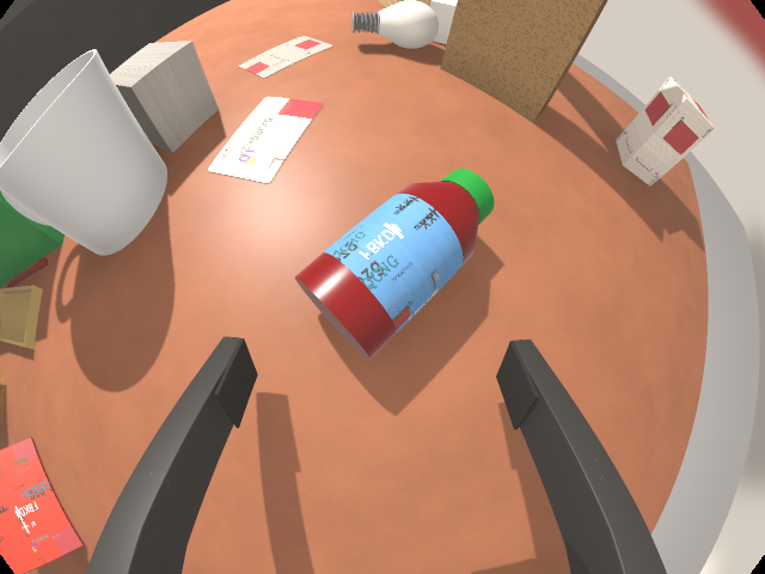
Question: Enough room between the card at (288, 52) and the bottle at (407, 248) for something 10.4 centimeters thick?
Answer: yes

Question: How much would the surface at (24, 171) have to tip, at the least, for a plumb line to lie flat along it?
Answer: 1 deg

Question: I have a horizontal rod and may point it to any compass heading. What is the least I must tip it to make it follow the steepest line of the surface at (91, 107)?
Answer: 89 deg

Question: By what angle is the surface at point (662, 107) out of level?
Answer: 90 deg

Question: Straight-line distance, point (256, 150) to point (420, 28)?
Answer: 19.1 centimeters

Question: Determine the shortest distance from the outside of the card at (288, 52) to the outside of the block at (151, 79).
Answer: 5.2 centimeters

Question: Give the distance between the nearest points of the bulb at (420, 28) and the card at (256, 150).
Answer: 10.6 centimeters

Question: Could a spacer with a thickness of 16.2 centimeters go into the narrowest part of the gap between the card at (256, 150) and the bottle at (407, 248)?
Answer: no

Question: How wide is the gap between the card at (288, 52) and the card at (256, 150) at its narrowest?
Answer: 3.7 centimeters

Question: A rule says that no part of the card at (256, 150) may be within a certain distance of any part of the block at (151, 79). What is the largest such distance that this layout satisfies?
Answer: 3.7 centimeters

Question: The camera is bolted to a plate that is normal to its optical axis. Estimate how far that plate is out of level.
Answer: 18 deg

